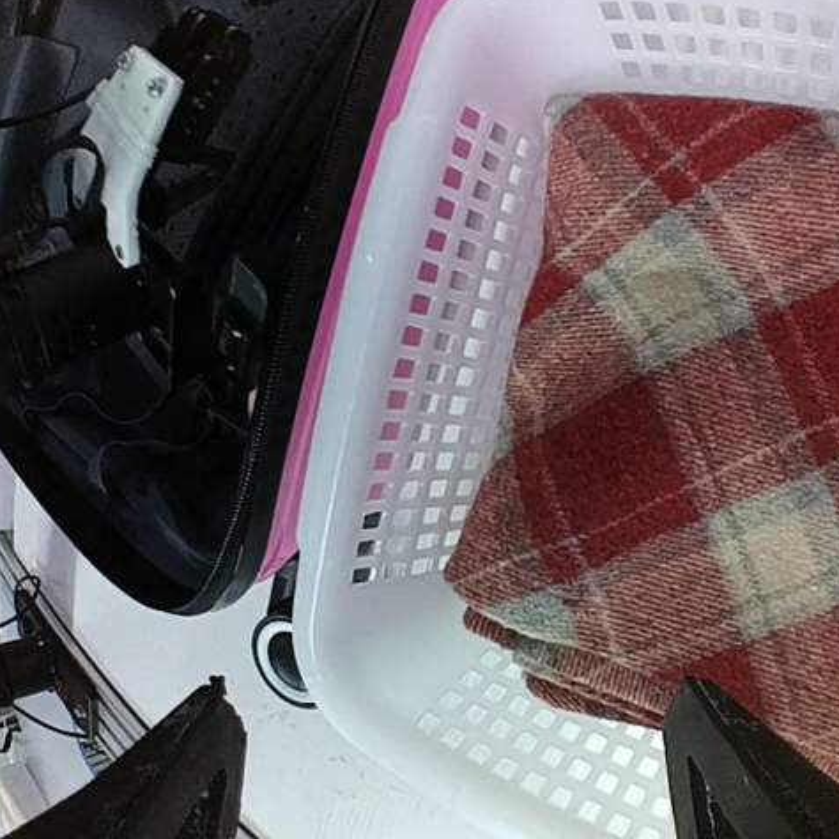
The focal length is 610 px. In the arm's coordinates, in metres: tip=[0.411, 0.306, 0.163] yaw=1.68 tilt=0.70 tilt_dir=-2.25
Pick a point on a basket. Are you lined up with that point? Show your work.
Basket: pixel (413, 344)
Where the gripper would land if lowered vertically: (619, 585)
Error right in the picture ≈ -0.059 m
Error up in the picture ≈ 0.076 m
Picture right, in the arm's axes = (cos(yaw), sin(yaw)) = (cos(1.68), sin(1.68)) = (-0.109, 0.994)
Picture up, in the arm's axes = (-sin(yaw), cos(yaw)) = (-0.994, -0.109)
Move = error right * picture right + error up * picture up = -0.059 * (-0.109, 0.994) + 0.076 * (-0.994, -0.109) = (-0.069, -0.067) m
New position = tip + move = (0.411, 0.306) + (-0.069, -0.067) = (0.342, 0.239) m
Distance to move = sqrt((-0.069)^2 + (-0.067)^2) = 0.096 m
Lined up (within 0.02 m)? 0.096 >= 0.02, so no
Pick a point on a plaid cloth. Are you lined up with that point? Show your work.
Plaid cloth: pixel (785, 397)
Where the gripper would land if lowered vertically: (619, 585)
Error right in the picture ≈ 0.050 m
Error up in the picture ≈ 0.057 m
Picture right, in the arm's axes = (cos(yaw), sin(yaw)) = (cos(1.68), sin(1.68)) = (-0.109, 0.994)
Picture up, in the arm's axes = (-sin(yaw), cos(yaw)) = (-0.994, -0.109)
Move = error right * picture right + error up * picture up = 0.050 * (-0.109, 0.994) + 0.057 * (-0.994, -0.109) = (-0.062, 0.043) m
New position = tip + move = (0.411, 0.306) + (-0.062, 0.043) = (0.349, 0.349) m
Distance to move = sqrt((-0.062)^2 + 0.043^2) = 0.075 m
Lined up (within 0.02 m)? 0.075 >= 0.02, so no
